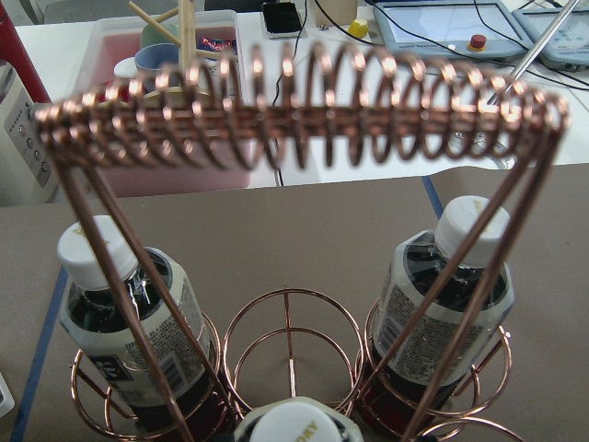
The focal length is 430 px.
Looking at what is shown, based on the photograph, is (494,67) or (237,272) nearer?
(237,272)

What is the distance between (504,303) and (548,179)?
1.220 feet

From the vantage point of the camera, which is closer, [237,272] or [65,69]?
[237,272]

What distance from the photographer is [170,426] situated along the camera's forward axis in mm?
264

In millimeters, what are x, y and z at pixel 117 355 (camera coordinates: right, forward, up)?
(-85, 204, -63)

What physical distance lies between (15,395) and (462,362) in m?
0.351

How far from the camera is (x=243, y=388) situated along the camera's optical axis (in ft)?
1.169

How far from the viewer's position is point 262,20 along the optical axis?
99.4 cm

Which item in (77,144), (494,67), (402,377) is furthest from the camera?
(494,67)

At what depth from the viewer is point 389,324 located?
0.797 ft

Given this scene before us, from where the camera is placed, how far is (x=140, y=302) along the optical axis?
20.1cm

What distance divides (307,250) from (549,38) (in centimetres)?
74.0

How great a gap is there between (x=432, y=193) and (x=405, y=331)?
1.138ft

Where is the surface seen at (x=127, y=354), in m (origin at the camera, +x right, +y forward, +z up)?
(-0.080, 0.204, -0.062)

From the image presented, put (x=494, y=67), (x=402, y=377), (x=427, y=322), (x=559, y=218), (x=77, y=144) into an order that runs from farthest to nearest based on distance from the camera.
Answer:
1. (x=494, y=67)
2. (x=559, y=218)
3. (x=402, y=377)
4. (x=427, y=322)
5. (x=77, y=144)

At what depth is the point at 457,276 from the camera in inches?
8.10

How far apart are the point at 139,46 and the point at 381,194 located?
531 millimetres

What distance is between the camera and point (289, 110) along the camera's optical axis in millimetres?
77

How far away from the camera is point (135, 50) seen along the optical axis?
75.2 centimetres

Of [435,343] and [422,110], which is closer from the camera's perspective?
[422,110]

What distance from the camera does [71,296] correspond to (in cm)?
20.6

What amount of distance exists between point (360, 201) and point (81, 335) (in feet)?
1.147

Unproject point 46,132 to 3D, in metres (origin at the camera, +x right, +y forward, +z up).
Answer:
(-0.045, 0.077, 0.016)
